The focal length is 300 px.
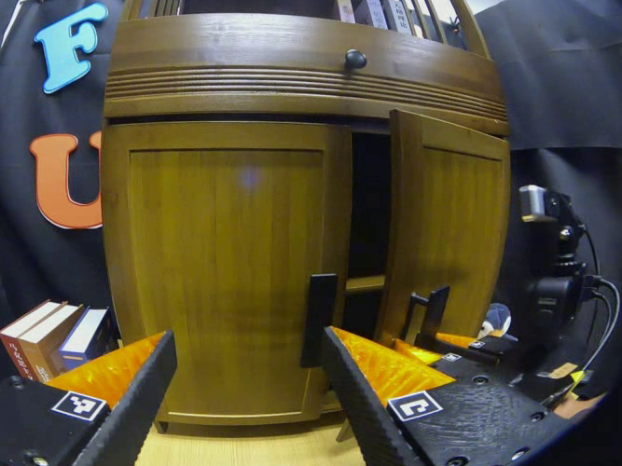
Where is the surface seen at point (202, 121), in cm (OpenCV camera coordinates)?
(-10.6, -12.6, 26.4)

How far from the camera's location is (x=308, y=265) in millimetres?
334

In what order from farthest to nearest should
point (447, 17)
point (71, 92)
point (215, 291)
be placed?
point (447, 17), point (71, 92), point (215, 291)

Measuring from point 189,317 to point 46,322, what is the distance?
0.264 meters

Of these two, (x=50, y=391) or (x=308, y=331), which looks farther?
(x=308, y=331)

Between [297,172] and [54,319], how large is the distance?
44.9 centimetres

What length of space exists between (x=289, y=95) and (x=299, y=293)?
0.813 ft

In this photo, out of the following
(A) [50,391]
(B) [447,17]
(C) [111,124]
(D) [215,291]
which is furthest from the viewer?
(B) [447,17]

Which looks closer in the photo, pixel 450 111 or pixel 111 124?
pixel 111 124

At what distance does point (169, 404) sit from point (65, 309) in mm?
253

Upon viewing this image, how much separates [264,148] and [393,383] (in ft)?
0.853

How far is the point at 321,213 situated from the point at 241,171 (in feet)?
0.323

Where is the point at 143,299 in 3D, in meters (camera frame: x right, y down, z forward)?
(-0.188, 0.093, 0.297)

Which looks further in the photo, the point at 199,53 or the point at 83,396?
the point at 199,53

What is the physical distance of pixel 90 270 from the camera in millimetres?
642

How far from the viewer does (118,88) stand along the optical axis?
0.745ft

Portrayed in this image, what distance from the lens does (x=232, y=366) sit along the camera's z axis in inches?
13.88

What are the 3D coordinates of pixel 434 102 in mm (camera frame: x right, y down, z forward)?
(163, -179, 321)

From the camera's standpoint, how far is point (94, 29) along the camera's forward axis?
50.5 centimetres

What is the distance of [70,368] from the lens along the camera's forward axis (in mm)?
269

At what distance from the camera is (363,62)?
28.0 centimetres

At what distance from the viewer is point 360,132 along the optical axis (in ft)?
1.032

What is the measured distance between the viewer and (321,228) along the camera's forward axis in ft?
1.068
